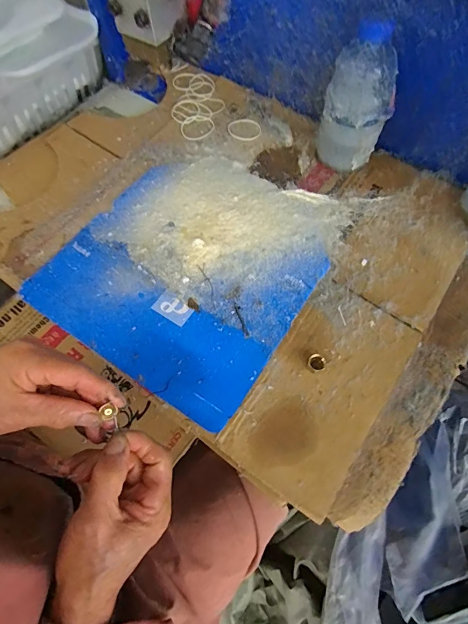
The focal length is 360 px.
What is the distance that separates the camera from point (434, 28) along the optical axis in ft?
1.387

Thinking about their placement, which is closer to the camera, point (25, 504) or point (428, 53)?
point (25, 504)

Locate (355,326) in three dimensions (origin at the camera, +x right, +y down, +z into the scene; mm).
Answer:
(143, 17, 426)

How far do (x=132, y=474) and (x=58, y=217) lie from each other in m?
0.362

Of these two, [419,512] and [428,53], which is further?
[419,512]

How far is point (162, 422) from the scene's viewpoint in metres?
0.485

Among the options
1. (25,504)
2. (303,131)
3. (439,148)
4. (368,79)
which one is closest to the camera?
(25,504)

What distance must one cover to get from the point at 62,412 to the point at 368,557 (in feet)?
1.737

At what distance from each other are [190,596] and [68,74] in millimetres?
776

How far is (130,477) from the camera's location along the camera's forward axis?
0.295m

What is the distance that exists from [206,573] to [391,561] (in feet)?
0.988

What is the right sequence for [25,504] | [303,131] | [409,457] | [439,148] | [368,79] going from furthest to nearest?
[303,131] > [439,148] > [368,79] > [409,457] > [25,504]

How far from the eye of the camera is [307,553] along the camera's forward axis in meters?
0.689

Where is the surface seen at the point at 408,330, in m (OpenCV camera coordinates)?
(0.207, 0.022, 0.428)

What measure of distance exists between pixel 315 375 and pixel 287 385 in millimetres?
35

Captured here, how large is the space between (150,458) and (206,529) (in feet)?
0.582

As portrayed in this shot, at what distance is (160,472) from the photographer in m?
0.290

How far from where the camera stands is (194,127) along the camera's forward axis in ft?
1.869

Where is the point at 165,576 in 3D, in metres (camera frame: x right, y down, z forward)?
(-0.072, 0.275, 0.376)

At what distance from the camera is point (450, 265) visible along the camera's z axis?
0.468 meters

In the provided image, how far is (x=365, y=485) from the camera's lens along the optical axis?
36.4cm

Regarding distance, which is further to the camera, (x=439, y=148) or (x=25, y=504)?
(x=439, y=148)

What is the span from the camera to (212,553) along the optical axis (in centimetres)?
40.0
